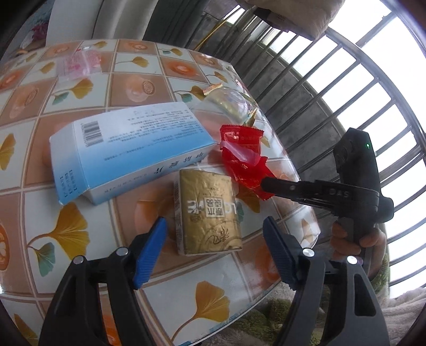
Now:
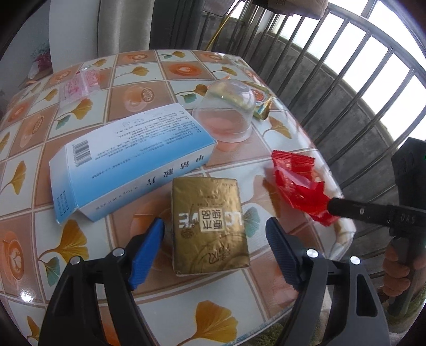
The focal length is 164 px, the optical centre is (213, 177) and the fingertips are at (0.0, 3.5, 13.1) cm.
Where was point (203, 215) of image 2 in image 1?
[208, 203]
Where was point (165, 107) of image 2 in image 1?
[172, 104]
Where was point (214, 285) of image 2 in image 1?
[210, 267]
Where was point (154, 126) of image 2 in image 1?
[163, 119]
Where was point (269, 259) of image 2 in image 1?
[254, 244]
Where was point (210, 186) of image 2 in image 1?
[212, 180]
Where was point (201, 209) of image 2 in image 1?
[206, 198]
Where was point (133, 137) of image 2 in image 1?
[145, 126]
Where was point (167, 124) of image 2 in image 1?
[175, 120]
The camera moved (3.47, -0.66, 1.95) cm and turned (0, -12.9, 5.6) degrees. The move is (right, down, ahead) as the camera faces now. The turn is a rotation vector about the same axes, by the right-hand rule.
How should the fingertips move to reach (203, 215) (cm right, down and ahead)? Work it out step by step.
Match in image 1: (208, 203)
Lens distortion: small
Without the rotation = (208, 203) rotated by (0, 12.9, -5.6) degrees = (248, 202)
Shift in x = 248 − 203 = 45 px
Pixels from centre = 248 − 213 = 35 px
Depth = (focal length × move right − pixels from centre × move ahead) / shift = (164 × 3.47 − 35 × 1.95) / 45 = (569.08 − 68.25) / 45 = 500.83 / 45 = 11.1 cm
Right of the camera = (x − centre x) × depth / focal length = (203 − 213) × 11.1 / 164 = -0.7 cm
Down from the camera = (y − centre y) × depth / focal length = (215 − 177) × 11.1 / 164 = 2.6 cm
From the fingertips = (right, down, depth) − fingertips = (-0.7, 2.6, 11.1) − (0.0, 3.5, 13.1) = (-0.7, -0.9, -2.0) cm
Between the fingers? maybe
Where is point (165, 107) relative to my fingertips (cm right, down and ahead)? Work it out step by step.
Match in image 1: (172, 104)
Lens distortion: small
Without the rotation = (172, 104) rotated by (0, 12.9, -5.6) degrees = (203, 109)
Shift in x = 203 − 165 = 38 px
Pixels from centre = 203 − 213 = -10 px
Depth = (focal length × move right − pixels from centre × move ahead) / shift = (164 × 3.47 − (-10) × 1.95) / 38 = (569.08 − (-19.5)) / 38 = 588.58 / 38 = 15.5 cm
Right of the camera ≈ -5.0 cm
Down from the camera ≈ -7.4 cm
From the fingertips = (right, down, depth) − fingertips = (-5.0, -7.4, 15.5) − (0.0, 3.5, 13.1) = (-5.0, -10.9, 2.4) cm
Between the fingers? no
